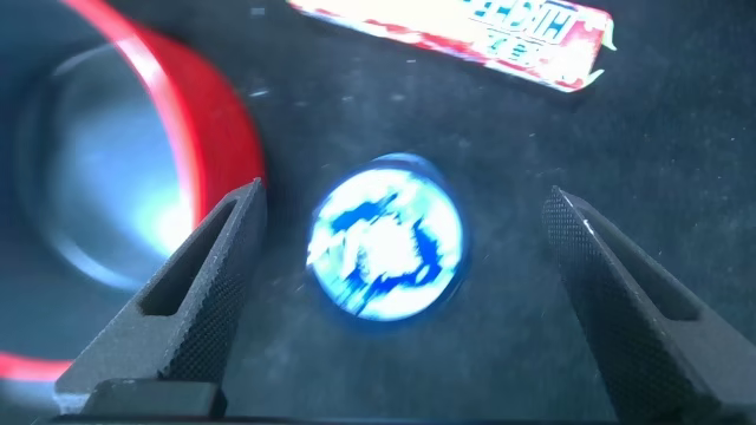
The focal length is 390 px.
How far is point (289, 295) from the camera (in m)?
0.196
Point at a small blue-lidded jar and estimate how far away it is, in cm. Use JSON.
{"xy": [384, 250], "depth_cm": 10.2}
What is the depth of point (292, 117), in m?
0.178
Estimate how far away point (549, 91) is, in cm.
16.3
